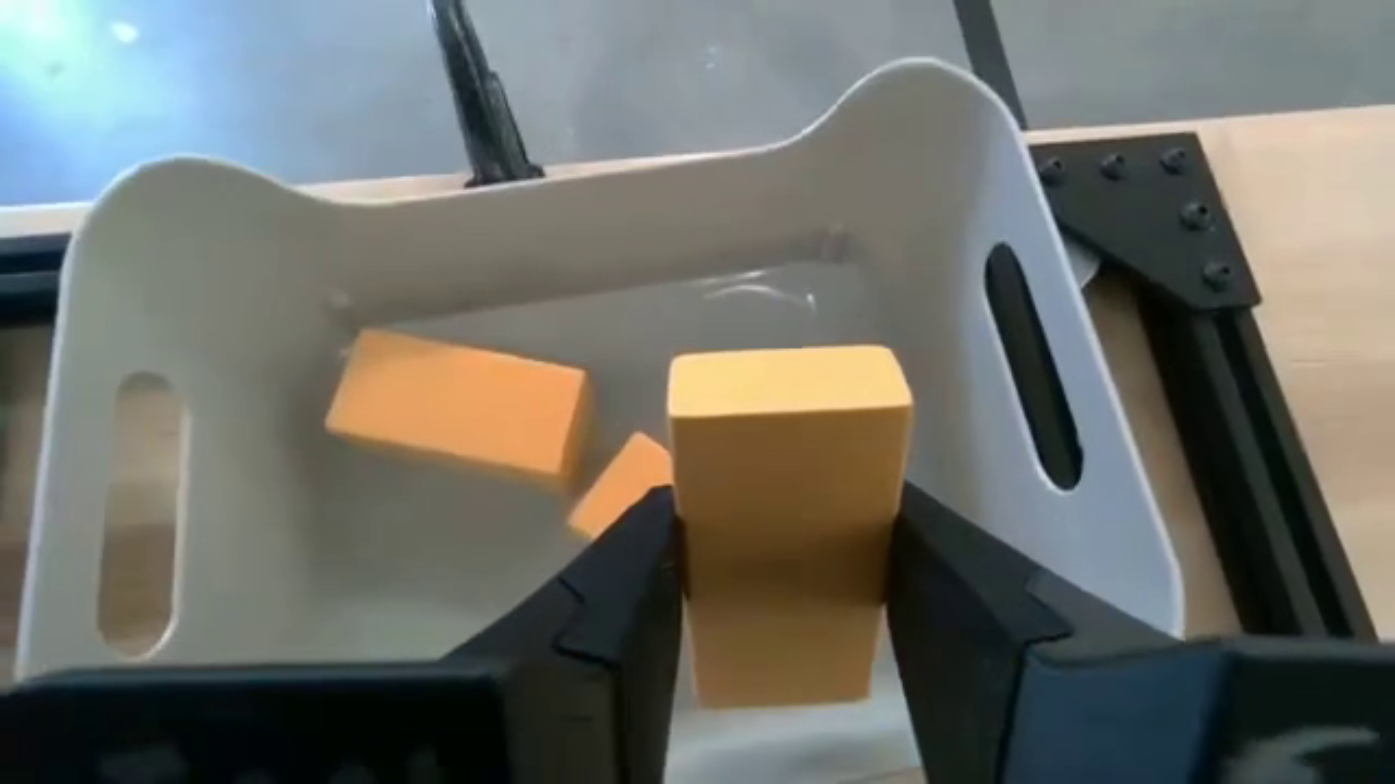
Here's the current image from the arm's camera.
<question>depth from camera for the orange block</question>
<answer>0.085 metres</answer>
<question>Ignore everything else; how wide is the orange block?</question>
<answer>0.027 metres</answer>
<question>Distance, the orange block @ x=790, y=471 to the white bin @ x=197, y=240?</question>
<answer>0.154 metres</answer>
